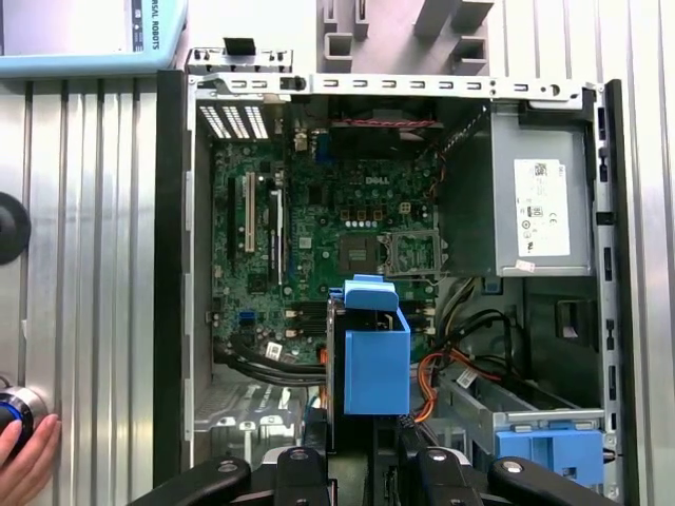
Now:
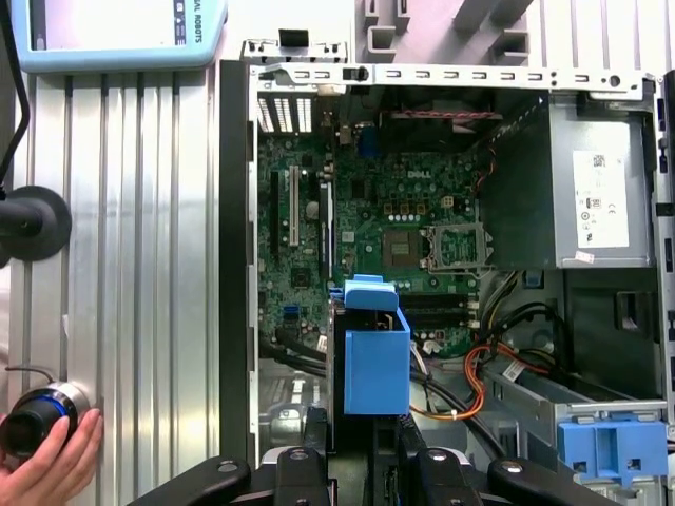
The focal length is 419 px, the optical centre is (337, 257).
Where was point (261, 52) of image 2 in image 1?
[206, 60]
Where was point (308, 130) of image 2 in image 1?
[264, 136]
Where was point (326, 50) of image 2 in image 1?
[271, 58]
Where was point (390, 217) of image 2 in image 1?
[347, 223]
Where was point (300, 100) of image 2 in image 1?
[248, 108]
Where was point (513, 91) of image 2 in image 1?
[453, 99]
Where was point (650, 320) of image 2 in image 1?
[589, 329]
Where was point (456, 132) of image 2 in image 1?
[404, 139]
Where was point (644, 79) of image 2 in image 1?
[584, 88]
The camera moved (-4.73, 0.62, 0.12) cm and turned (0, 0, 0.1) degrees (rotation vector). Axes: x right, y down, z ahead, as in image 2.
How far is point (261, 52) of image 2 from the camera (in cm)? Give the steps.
Same point in image 1: (206, 60)
Lens distortion: small
With the camera's turn undone = (206, 60) rotated by (0, 0, -0.1) degrees = (206, 60)
Parallax in x = 206 − 261 = -55 px
Pixels from centre = 206 − 337 = -131 px
Depth = (focal length × move right − pixels from centre × move ahead) ÷ parallax = (419 × (-4.73) − (-131) × 0.12) ÷ (-55) = (-1981.87 − (-15.72)) ÷ (-55) = -1966.15 ÷ (-55) = 35.7 cm
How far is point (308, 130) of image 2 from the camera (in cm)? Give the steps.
Same point in image 1: (264, 136)
Lens distortion: small
With the camera's turn undone = (264, 136) rotated by (0, 0, -0.1) degrees = (264, 136)
Parallax in x = 264 − 308 = -44 px
Pixels from centre = 264 − 337 = -73 px
Depth = (focal length × move right − pixels from centre × move ahead) ÷ parallax = (419 × (-4.73) − (-73) × 0.12) ÷ (-44) = (-1981.87 − (-8.76)) ÷ (-44) = -1973.11 ÷ (-44) = 44.8 cm
